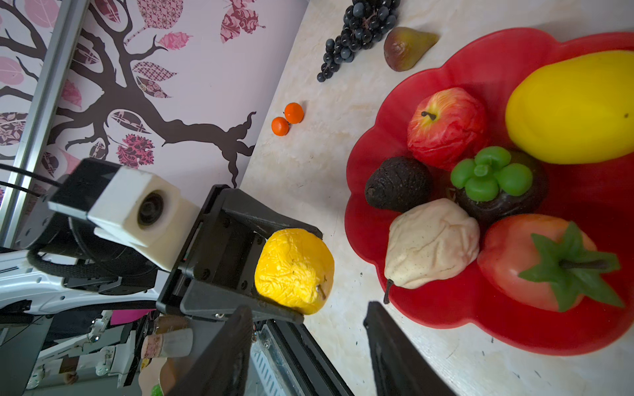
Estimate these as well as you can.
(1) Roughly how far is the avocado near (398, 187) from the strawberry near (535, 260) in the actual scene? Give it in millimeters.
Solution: Roughly 108 mm.
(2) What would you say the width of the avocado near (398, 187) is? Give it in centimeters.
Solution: Roughly 6.5 cm.
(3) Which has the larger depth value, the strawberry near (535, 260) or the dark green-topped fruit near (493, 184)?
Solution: The dark green-topped fruit.
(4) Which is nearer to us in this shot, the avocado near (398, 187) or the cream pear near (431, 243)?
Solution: The cream pear.
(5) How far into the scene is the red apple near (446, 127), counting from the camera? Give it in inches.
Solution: Roughly 7.8 in.
